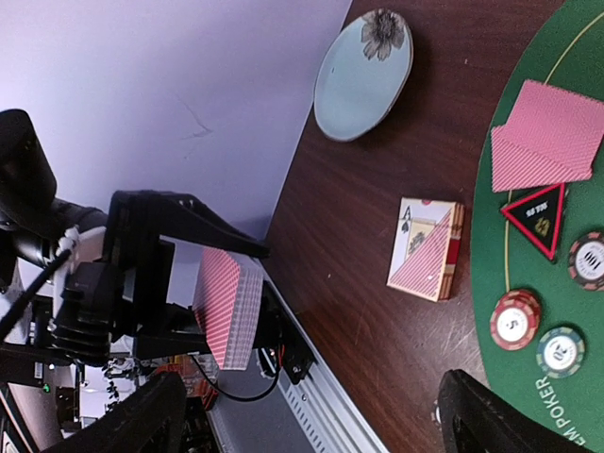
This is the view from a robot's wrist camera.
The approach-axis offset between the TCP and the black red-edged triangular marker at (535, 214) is 12.8 cm.
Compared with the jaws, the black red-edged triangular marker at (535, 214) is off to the right.
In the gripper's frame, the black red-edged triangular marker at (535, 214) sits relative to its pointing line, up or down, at 1.2 cm up.
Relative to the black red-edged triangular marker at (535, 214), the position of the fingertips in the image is lower.
